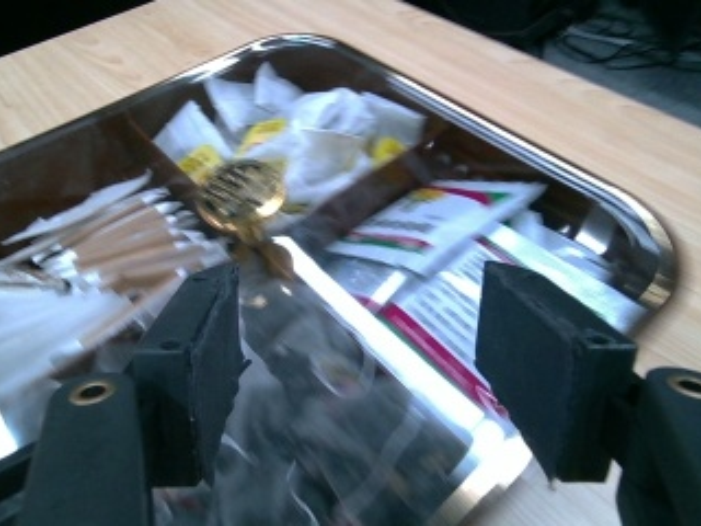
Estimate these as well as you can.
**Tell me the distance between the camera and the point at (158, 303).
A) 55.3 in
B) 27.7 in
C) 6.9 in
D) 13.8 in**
C) 6.9 in

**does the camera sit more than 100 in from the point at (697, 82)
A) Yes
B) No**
B) No

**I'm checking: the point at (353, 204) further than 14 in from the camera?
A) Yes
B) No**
B) No

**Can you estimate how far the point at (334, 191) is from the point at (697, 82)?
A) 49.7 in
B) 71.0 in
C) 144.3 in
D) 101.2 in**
B) 71.0 in

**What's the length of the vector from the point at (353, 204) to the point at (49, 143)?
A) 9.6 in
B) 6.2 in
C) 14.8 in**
B) 6.2 in

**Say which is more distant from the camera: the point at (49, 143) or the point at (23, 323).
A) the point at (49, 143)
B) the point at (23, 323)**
A) the point at (49, 143)

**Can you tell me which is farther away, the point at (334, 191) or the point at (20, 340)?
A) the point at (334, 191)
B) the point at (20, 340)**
A) the point at (334, 191)

